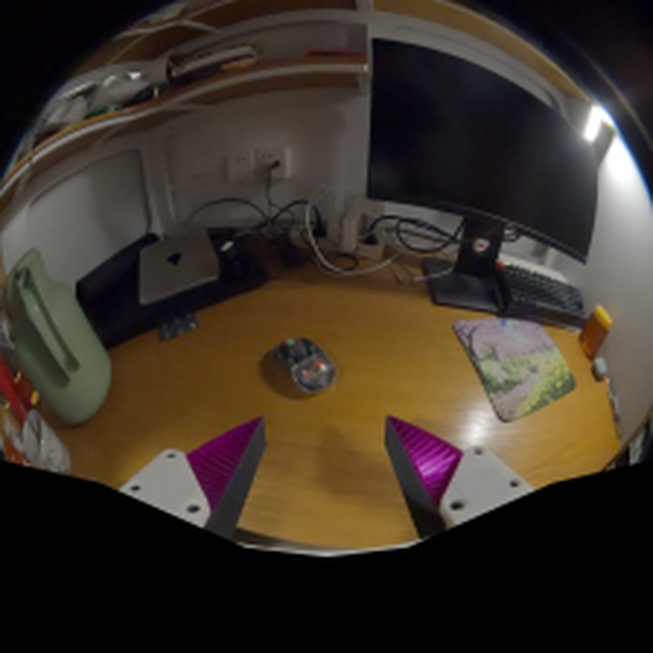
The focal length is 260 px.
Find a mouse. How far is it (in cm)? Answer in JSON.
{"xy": [307, 362], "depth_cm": 32.3}
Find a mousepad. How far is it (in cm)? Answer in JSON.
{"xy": [517, 362], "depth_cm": 35.4}
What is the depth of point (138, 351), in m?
0.357
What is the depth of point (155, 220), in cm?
64.4
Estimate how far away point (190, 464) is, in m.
0.091
